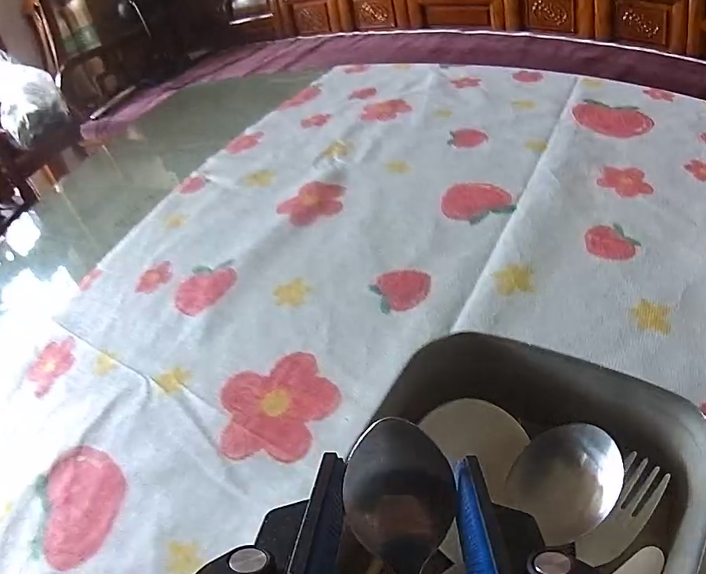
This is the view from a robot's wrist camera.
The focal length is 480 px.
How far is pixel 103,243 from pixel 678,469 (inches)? 19.3 inches
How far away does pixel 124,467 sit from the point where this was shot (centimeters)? Maybe 23.9 centimeters.
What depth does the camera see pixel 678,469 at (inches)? It's about 5.7 inches away.
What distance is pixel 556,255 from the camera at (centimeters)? Approximately 27.5 centimeters.
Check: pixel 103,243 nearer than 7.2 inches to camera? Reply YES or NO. NO
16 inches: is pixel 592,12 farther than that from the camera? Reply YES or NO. YES
